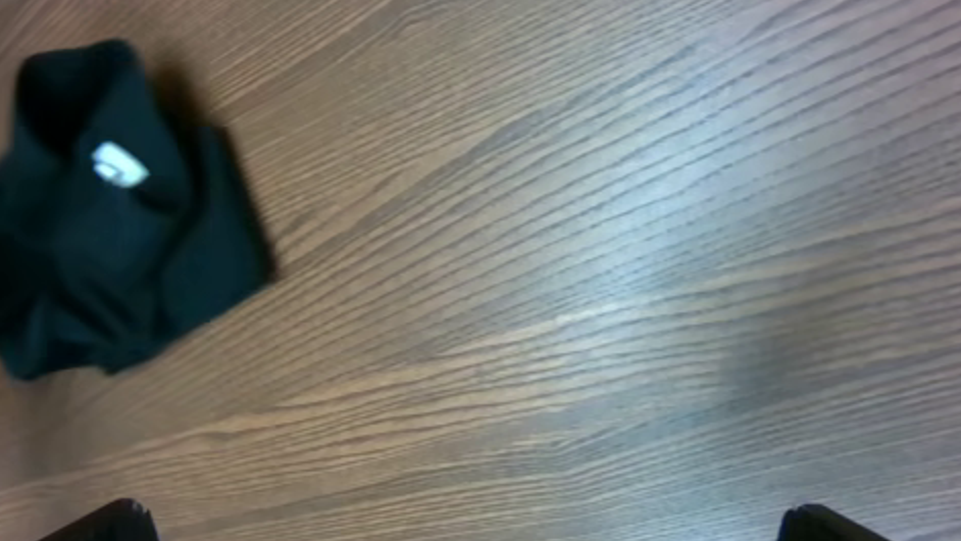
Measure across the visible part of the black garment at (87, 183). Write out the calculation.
Real size ≈ 22.6 cm
Edge pixels: (41, 54), (150, 357)
Size in pixels = √((150 − 41)² + (357 − 54)²) = 322 px
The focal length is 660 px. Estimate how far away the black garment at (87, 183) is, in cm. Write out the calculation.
Depth = focal length × real size / size in pixels = 660 × 22.6 / 322 = 46.3 cm
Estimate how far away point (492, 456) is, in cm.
42.6
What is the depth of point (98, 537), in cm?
8.1
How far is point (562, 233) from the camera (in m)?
0.40
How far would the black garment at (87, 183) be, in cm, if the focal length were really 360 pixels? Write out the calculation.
Depth = focal length × real size / size in pixels = 360 × 22.6 / 322 = 25.3 cm
